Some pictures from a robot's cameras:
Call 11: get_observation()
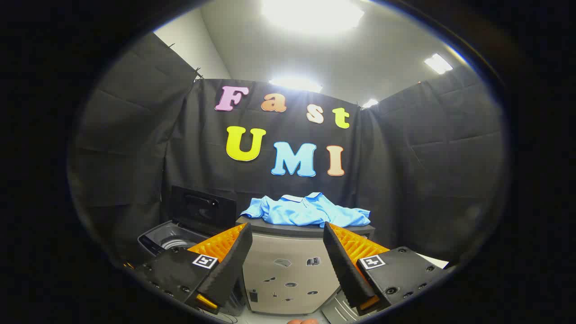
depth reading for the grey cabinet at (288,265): 0.32 m
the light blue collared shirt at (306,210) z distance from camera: 0.41 m
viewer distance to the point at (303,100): 1.29 m
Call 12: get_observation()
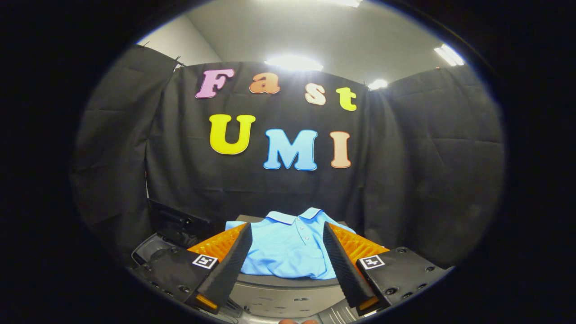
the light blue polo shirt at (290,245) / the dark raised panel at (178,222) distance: 0.42 m
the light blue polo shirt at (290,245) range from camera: 0.29 m
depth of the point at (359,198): 1.00 m
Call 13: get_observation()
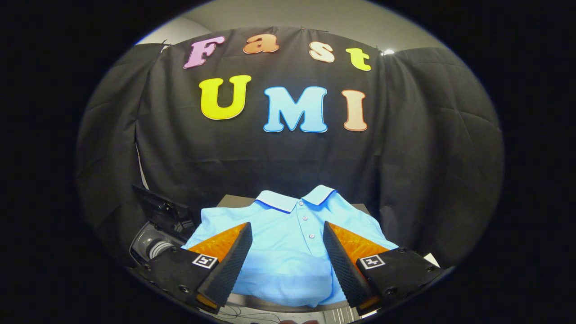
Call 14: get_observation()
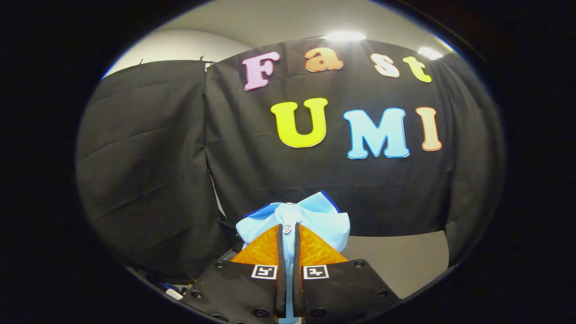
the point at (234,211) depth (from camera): 0.97 m
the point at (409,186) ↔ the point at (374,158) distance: 0.31 m
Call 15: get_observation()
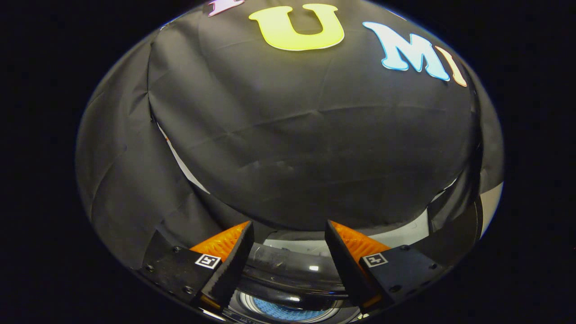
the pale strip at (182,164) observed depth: 0.52 m
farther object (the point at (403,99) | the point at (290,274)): The point at (403,99)
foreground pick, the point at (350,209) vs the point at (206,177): The point at (206,177)
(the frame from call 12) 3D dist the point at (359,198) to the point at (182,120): 1.45 m
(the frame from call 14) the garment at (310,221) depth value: 0.15 m
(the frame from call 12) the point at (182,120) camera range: 0.79 m
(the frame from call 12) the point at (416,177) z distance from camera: 0.61 m
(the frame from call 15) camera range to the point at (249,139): 0.54 m
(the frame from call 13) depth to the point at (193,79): 0.60 m
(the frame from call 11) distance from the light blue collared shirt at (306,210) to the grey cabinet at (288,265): 0.20 m
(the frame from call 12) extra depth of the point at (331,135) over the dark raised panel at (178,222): 0.61 m
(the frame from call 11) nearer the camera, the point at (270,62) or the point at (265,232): The point at (265,232)
